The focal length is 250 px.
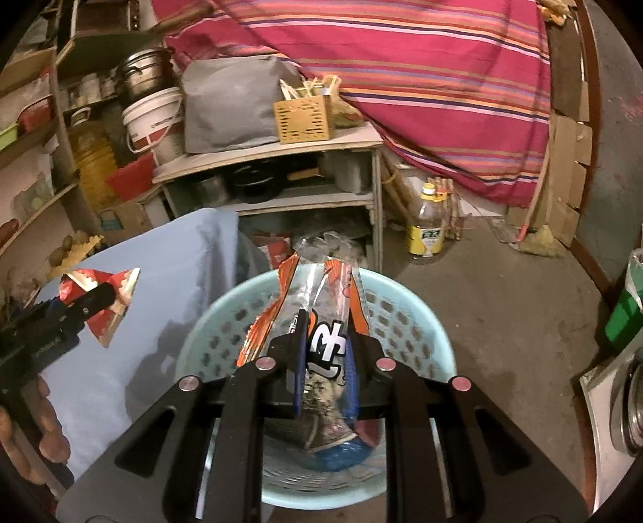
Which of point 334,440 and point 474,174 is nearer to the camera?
point 334,440

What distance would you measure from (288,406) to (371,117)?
1040 mm

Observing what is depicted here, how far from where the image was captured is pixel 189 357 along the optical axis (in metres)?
0.21

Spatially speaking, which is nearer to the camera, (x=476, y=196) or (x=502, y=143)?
(x=502, y=143)

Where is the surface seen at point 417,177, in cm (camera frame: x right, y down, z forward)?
(46.5, -37.9, 109.7)

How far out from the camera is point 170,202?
2.594 ft

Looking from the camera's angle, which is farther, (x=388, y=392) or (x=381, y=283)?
(x=381, y=283)

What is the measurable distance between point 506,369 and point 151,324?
93.8 centimetres

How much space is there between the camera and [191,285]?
0.33m

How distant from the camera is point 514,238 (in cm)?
104.5

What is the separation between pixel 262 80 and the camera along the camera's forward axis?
0.60m

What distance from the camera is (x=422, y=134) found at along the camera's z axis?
891 mm

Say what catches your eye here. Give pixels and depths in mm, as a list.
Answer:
- pale-blue perforated plastic basket (406, 318): 250 mm

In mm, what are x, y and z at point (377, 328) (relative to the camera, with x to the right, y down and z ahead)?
(71, 90, 299)

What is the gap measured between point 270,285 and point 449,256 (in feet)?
3.25

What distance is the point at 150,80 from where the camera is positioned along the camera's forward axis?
2.133ft

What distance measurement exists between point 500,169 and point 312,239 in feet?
3.24

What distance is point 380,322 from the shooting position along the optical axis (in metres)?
0.29
